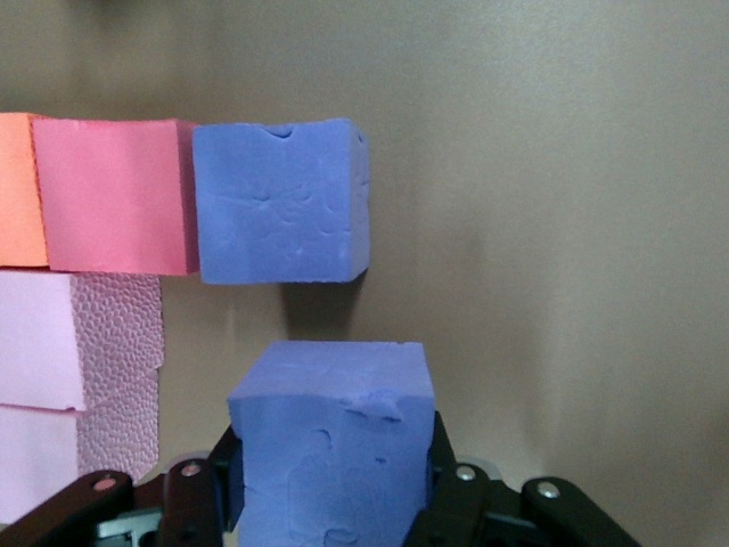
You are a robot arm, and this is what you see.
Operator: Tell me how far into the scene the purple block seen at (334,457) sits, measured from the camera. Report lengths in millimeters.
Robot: 130
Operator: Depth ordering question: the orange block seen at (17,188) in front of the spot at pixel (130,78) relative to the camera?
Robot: yes
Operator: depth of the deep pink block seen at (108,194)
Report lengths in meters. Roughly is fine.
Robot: 0.17
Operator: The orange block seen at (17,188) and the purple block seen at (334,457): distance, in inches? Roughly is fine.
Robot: 6
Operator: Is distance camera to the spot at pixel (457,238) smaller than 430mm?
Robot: yes
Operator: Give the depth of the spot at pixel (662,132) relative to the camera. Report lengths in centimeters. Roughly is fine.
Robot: 19
